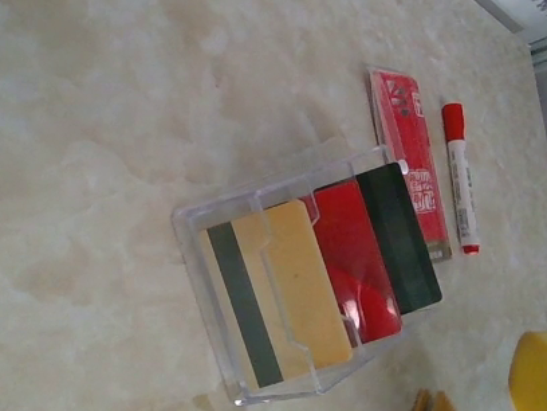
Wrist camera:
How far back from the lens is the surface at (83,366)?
about 22.5 centimeters
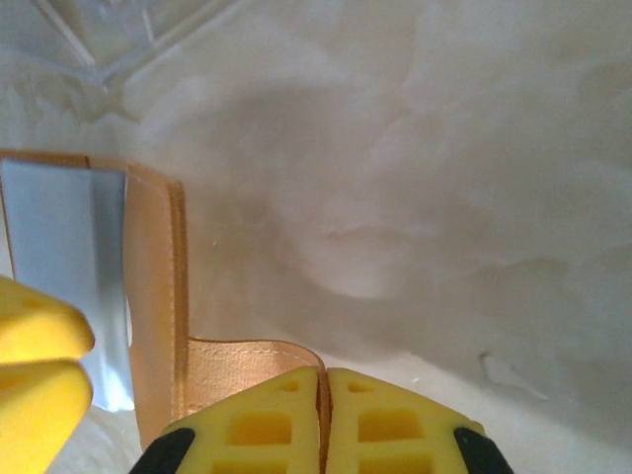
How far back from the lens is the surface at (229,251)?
about 12.7 centimeters
